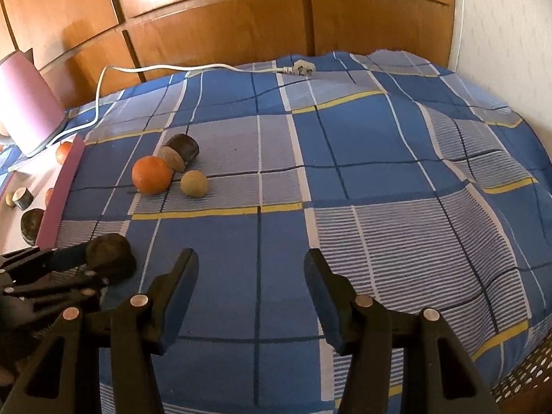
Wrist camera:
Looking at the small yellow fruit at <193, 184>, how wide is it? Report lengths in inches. To fit around the small yellow fruit at <193, 184>, the fingers should spread 1.0 inches.
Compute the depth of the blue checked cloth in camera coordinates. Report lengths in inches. The blue checked cloth is at a depth of 7.3 inches.
